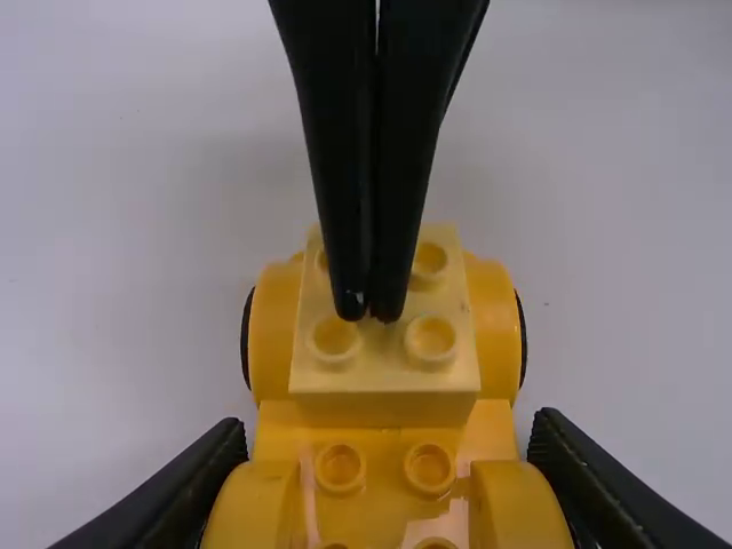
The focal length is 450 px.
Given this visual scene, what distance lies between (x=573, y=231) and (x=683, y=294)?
0.122 feet

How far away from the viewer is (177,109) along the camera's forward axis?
0.195 meters

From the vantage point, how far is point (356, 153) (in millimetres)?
60

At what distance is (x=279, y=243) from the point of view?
0.146 m

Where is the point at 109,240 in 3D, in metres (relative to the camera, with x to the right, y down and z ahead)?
(-0.089, -0.013, 0.147)

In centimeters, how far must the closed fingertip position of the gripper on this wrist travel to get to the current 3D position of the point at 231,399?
4.2

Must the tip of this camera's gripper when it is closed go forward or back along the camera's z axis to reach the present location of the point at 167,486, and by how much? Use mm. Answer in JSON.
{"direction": "back", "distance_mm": 31}

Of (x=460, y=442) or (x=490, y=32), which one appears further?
(x=490, y=32)

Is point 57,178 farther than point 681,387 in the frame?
Yes

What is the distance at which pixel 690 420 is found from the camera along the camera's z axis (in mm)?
110

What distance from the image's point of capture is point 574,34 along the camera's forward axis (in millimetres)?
238

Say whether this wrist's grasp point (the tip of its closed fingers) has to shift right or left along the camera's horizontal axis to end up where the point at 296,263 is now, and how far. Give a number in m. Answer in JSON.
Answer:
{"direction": "left", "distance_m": 0.018}

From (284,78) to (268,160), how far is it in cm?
6.2

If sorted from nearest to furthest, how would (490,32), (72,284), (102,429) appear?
(102,429) < (72,284) < (490,32)

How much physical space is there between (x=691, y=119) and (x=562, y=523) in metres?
0.199

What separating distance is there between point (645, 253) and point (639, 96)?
99 millimetres

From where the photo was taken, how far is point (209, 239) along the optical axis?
0.484ft

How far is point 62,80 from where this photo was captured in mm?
210

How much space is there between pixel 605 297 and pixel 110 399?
0.140 meters

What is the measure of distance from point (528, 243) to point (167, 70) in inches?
7.48

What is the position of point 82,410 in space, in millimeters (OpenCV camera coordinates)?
(-74, 33, 112)

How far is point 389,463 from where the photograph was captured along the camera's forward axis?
0.277 feet

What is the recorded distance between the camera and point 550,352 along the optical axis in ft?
0.399

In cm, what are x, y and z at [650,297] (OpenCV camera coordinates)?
(8.2, 0.6, 13.2)

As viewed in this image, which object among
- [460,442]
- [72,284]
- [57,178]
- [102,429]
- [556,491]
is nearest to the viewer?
[556,491]

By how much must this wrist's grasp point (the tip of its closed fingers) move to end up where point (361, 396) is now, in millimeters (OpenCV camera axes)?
(-3, -14, -17)

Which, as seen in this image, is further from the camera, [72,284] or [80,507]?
[72,284]
